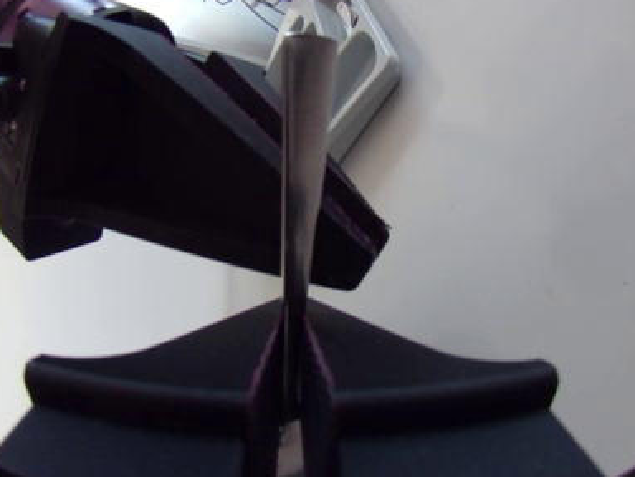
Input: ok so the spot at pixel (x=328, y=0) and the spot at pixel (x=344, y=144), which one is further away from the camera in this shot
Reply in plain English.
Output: The spot at pixel (x=328, y=0) is farther.
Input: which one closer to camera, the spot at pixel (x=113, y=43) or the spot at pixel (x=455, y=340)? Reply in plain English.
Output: The spot at pixel (x=113, y=43) is closer to the camera.
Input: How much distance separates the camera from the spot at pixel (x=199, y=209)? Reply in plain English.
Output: It's about 0.074 metres away.
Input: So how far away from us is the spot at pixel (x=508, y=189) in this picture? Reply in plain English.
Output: The camera is 0.204 metres from the spot at pixel (x=508, y=189).
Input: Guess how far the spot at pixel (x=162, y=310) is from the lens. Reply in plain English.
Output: Somewhere near 0.721 metres.
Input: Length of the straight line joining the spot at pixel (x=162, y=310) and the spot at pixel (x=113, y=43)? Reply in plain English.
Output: Just about 0.745 metres.
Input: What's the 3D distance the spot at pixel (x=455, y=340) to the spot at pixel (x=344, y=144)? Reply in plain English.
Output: 0.229 metres or so.
